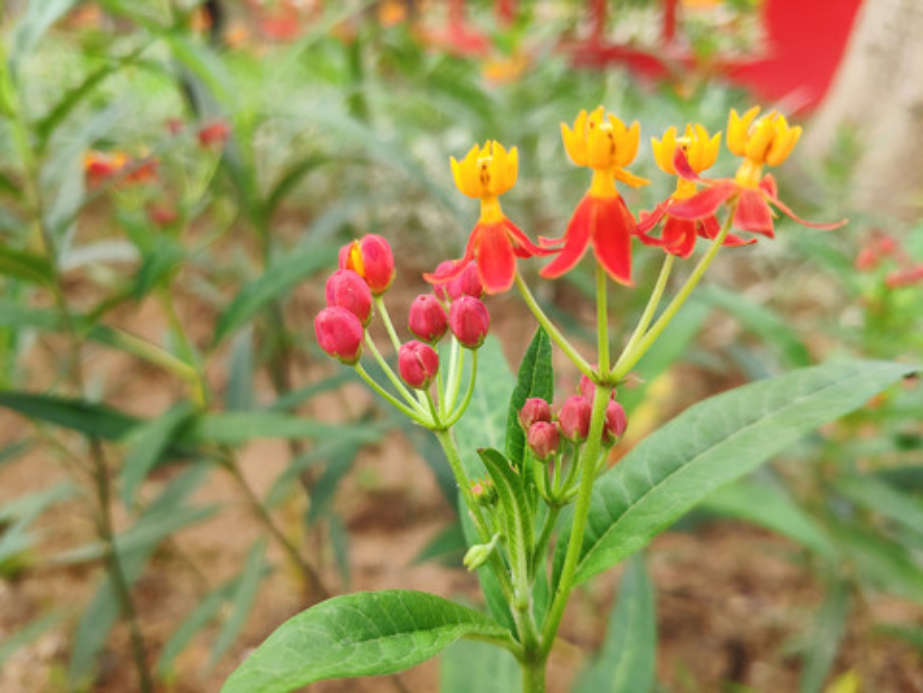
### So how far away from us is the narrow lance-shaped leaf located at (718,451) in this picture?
Around 106 millimeters.

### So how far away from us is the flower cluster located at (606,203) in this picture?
Around 91 millimeters.

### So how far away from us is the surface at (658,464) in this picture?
Around 107 millimeters.

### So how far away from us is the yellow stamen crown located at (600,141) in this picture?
Around 94 millimeters.

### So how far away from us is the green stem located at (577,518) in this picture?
Around 96 millimeters.

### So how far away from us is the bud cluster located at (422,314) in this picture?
Around 102 millimeters.

